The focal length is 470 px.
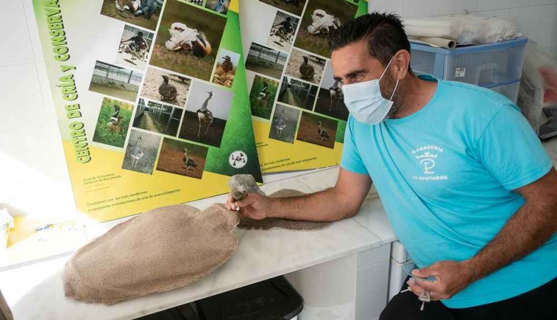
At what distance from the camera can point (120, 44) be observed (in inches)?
59.8

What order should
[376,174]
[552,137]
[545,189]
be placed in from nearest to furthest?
[545,189] < [376,174] < [552,137]

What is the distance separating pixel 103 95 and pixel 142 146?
0.21m

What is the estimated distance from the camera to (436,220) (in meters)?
1.30

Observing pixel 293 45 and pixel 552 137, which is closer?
pixel 293 45

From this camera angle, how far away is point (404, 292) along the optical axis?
1389 mm

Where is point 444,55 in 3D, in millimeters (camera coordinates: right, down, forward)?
(605, -380, 1712)

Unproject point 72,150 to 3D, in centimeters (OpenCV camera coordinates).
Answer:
(-67, -3, 152)

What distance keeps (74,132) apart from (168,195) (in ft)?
1.25

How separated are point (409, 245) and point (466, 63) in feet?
2.58

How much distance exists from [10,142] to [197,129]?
1.94 ft

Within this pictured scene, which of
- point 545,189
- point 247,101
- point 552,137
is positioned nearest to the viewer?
point 545,189

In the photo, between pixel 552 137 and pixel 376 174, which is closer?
pixel 376 174

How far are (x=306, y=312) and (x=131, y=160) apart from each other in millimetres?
834

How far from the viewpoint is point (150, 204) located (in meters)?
1.67

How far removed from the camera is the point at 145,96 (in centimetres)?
159

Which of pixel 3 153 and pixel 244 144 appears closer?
pixel 3 153

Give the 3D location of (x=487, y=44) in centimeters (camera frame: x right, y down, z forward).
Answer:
(79, -44, 178)

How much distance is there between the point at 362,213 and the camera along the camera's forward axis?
1598 mm

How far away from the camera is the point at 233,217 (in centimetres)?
139

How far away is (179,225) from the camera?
1.31 metres

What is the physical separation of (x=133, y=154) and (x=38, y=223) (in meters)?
0.39

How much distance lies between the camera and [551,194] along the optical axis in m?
1.18
